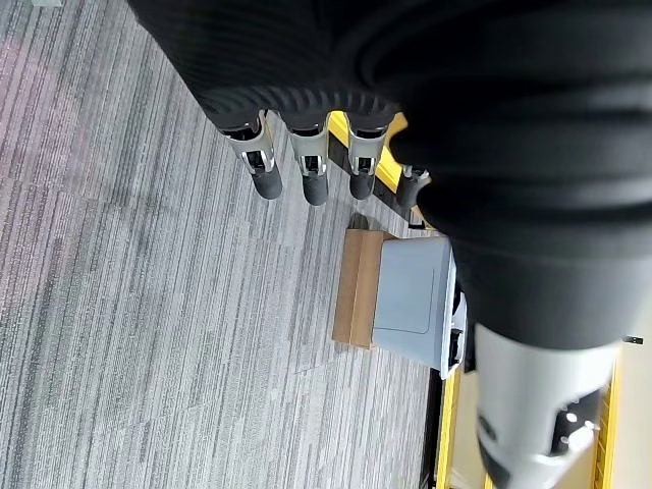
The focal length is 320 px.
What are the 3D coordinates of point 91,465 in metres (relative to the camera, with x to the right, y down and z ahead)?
(-0.353, 0.295, 0.464)

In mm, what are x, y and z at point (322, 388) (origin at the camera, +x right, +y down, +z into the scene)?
(-33, 391, 991)

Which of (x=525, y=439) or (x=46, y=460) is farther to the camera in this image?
(x=46, y=460)

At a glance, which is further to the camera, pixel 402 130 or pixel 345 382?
pixel 345 382

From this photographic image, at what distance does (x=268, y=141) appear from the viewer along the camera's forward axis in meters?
0.14

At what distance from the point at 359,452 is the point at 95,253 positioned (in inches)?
50.33

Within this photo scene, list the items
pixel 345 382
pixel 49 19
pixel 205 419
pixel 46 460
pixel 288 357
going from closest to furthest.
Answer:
pixel 49 19, pixel 46 460, pixel 205 419, pixel 288 357, pixel 345 382

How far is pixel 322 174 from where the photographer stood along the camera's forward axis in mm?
166

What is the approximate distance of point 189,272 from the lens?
549 millimetres

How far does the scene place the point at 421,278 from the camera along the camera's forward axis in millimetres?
895

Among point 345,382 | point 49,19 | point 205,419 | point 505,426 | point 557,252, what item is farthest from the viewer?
point 345,382

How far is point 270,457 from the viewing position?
0.82 meters

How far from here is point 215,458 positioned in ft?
2.19

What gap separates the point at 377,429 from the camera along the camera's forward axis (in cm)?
145.9

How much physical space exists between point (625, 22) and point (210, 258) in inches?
23.62

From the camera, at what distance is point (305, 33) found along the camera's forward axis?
0.06 metres

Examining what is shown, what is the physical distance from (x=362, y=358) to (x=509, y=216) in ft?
3.98

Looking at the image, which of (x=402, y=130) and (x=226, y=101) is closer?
(x=402, y=130)

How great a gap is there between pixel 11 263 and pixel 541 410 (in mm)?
505

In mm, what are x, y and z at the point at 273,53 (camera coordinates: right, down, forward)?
(-13, -44, 68)

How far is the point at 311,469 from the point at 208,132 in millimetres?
997

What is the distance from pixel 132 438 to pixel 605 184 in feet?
2.15

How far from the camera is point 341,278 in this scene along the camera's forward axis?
0.99m
